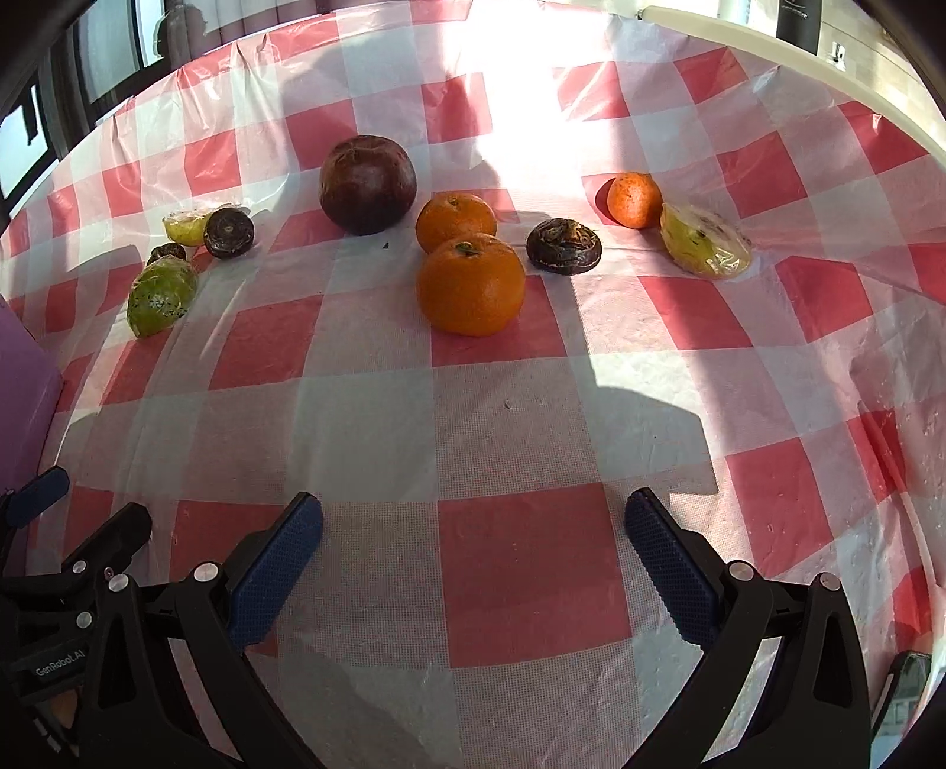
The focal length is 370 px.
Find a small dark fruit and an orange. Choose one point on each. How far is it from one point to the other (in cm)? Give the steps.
Small dark fruit: pixel (228, 233), depth ~ 19.3 cm
Orange: pixel (471, 284), depth ~ 13.3 cm
Gap across the image ~ 18.4 cm
Depth gap = 19.3 - 13.3 = 6.0 cm
Straight-line distance = sqrt(gap across the image**2 + depth gap**2) = sqrt(18.4**2 + 6.0**2) = 19.4 cm
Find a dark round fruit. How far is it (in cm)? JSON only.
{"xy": [369, 180], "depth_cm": 17.3}
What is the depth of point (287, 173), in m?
0.24
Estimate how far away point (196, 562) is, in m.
0.10
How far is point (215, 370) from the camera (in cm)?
15.0
